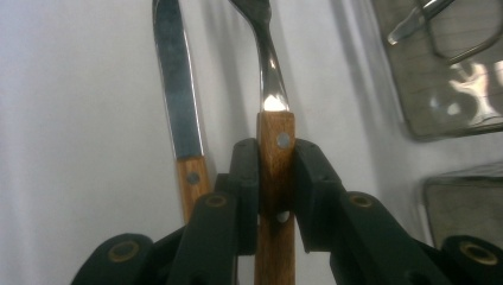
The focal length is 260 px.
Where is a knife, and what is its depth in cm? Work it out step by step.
Position in the image: (172, 45)
Opposite edges: (167, 111), (196, 106)
Apparent span = sqrt((196 - 167)^2 + (111 - 106)^2) = 29 px
True span ≈ 1.4 cm
Depth = focal length * true span / apparent span = 260 * 1.4 / 29 = 12.6 cm
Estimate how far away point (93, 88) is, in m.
0.124
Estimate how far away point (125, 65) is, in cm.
12.8
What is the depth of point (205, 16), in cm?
13.8
